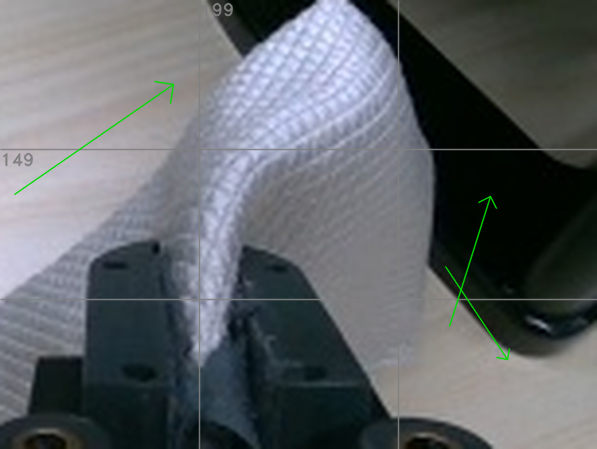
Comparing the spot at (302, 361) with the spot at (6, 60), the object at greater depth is the spot at (6, 60).
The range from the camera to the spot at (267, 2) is 0.234m.
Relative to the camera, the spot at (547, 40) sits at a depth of 0.268m.
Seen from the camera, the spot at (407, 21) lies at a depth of 0.245m.
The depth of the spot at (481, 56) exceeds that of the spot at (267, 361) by 0.180m.
